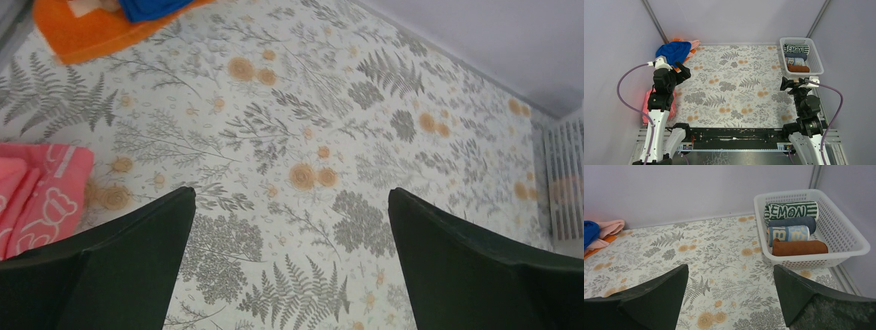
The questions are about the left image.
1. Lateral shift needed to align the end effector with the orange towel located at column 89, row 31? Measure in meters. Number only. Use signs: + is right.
-0.251
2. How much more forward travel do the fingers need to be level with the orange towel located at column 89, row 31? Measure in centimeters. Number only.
28.1
